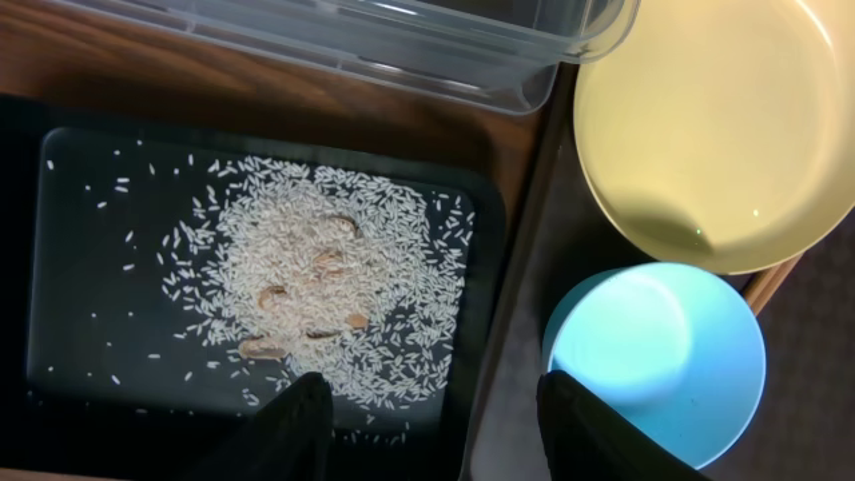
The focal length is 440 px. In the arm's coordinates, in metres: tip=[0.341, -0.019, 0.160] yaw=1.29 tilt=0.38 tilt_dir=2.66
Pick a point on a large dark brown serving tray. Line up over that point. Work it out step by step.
Large dark brown serving tray: at (75, 429)
Where the gripper would land: (407, 275)
Offset right in the picture ≈ -0.196 m
Offset up in the picture ≈ -0.093 m
Picture right, in the arm's axes = (cos(yaw), sin(yaw)) = (cos(1.29), sin(1.29)) = (0.277, 0.961)
Picture up, in the arm's axes = (-sin(yaw), cos(yaw)) = (-0.961, 0.277)
Move = offset right * picture right + offset up * picture up = -0.196 * (0.277, 0.961) + (-0.093) * (-0.961, 0.277) = (0.035, -0.214) m
Goal = tip + move = (0.341, -0.019) + (0.035, -0.214) = (0.376, -0.233) m
Distance to move = sqrt(0.035^2 + (-0.214)^2) = 0.217 m
Lined up before moving (within 0.02 m)? 0.217 >= 0.02, so no
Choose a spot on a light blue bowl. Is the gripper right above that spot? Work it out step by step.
Light blue bowl: at (655, 336)
Where the gripper would land: (407, 275)
Offset right in the picture ≈ 0.156 m
Offset up in the picture ≈ -0.038 m
Picture right, in the arm's axes = (cos(yaw), sin(yaw)) = (cos(1.29), sin(1.29)) = (0.277, 0.961)
Picture up, in the arm's axes = (-sin(yaw), cos(yaw)) = (-0.961, 0.277)
Move = offset right * picture right + offset up * picture up = 0.156 * (0.277, 0.961) + (-0.038) * (-0.961, 0.277) = (0.080, 0.139) m
Goal = tip + move = (0.341, -0.019) + (0.080, 0.139) = (0.421, 0.120) m
Distance to move = sqrt(0.080^2 + 0.139^2) = 0.160 m
Lined up (within 0.02 m)? 0.160 >= 0.02, so no
